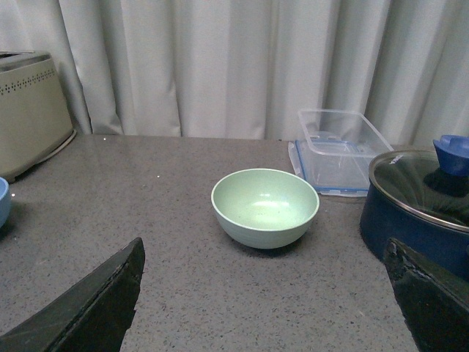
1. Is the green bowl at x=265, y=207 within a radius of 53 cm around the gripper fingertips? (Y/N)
Y
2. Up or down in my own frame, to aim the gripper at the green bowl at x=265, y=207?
down
